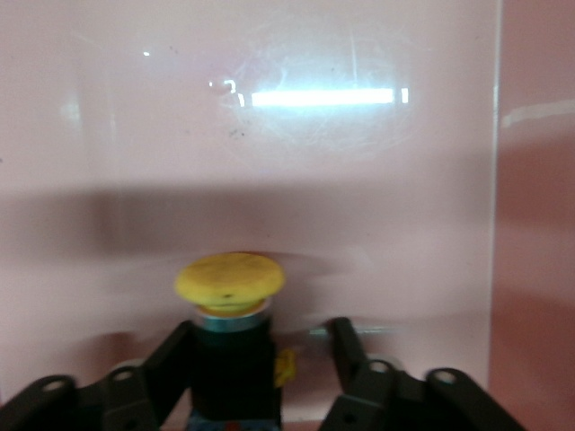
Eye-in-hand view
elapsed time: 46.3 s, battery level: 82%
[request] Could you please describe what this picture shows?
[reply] A yellow, mushroom-shaped button on a dark base sits between two black gripper fingers, in front of a shiny pale pink surface that reflects a bright light.
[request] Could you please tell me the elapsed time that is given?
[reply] 46.3 s
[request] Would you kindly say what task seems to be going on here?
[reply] Possibly reaching for or pressing a button
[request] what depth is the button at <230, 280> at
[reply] 12.3 cm
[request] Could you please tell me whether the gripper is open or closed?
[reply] The gripper is open.
